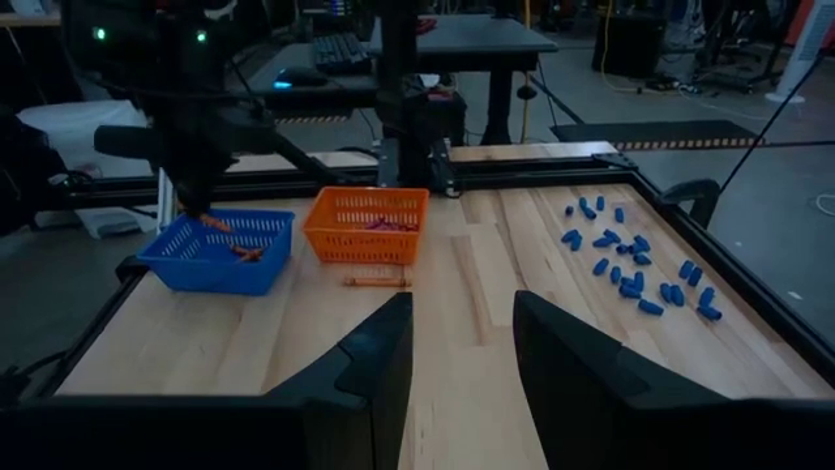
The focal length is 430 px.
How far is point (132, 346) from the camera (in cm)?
43.8
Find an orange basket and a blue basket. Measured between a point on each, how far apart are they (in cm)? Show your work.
Orange basket: at (349, 208), depth ≈ 60.1 cm
Blue basket: at (198, 248), depth ≈ 56.4 cm
Offset across the image ≈ 20.3 cm
Depth offset = 60.1 - 56.4 = 3.7 cm
Straight-line distance = √(offset across the image² + depth offset²) = √(20.3² + 3.7²) = 20.6 cm
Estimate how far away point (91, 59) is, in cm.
35.9
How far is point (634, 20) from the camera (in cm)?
400.7
